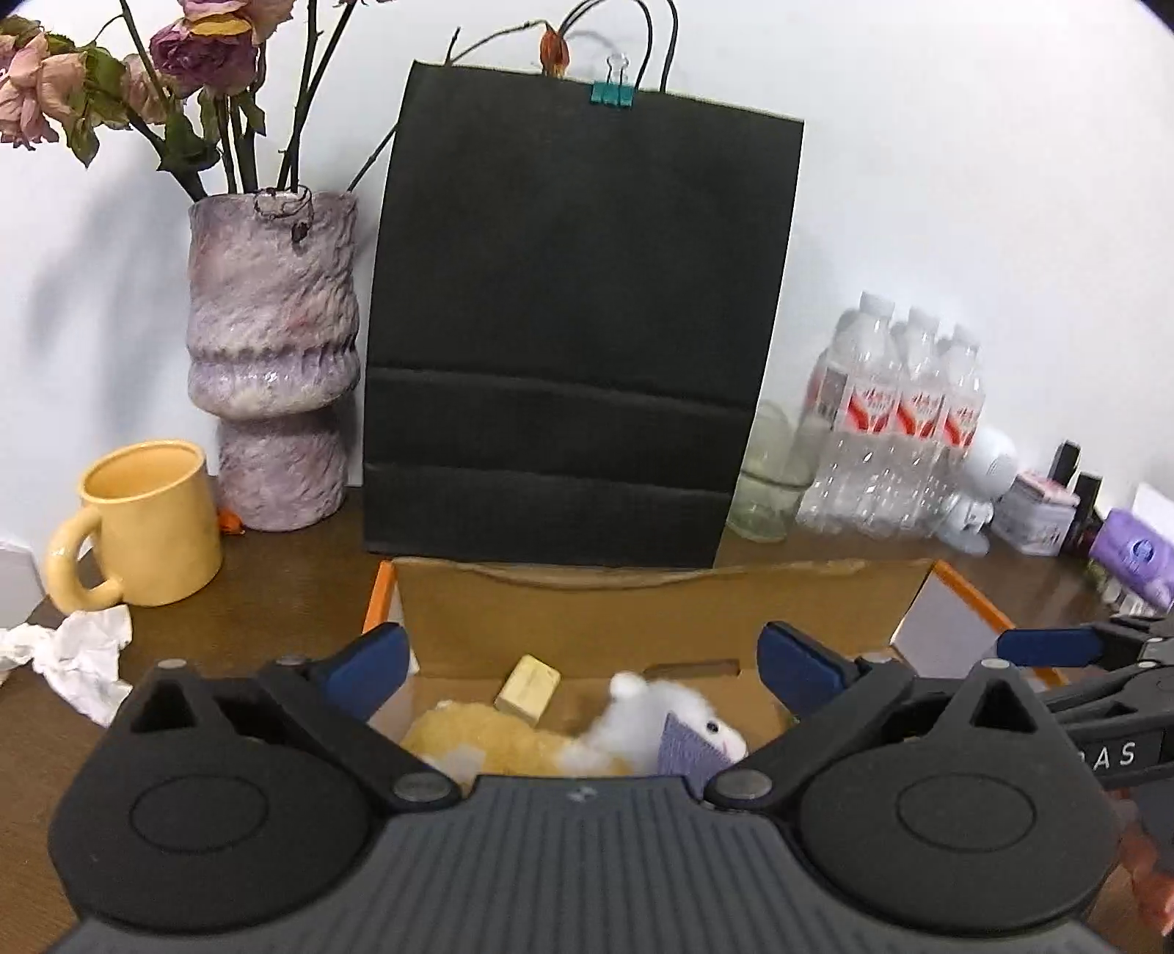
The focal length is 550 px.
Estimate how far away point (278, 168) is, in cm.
34.2
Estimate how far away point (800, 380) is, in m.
0.477
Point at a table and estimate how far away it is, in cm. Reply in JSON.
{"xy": [294, 580], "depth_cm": 31.8}
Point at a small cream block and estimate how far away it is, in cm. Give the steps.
Pixel: (527, 687)
Opposite edges: (507, 678), (549, 702)
Apparent size = √((549 - 507)² + (702 - 678)²) = 48 px
Physical size ≈ 2.4 cm
Distance = focal length × physical size / apparent size = 550 × 2.4 / 48 = 27.5 cm
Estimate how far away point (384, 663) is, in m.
0.122
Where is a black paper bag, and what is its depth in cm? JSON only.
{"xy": [580, 323], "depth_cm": 32.5}
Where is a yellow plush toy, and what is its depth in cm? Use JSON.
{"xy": [478, 734], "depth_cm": 17.5}
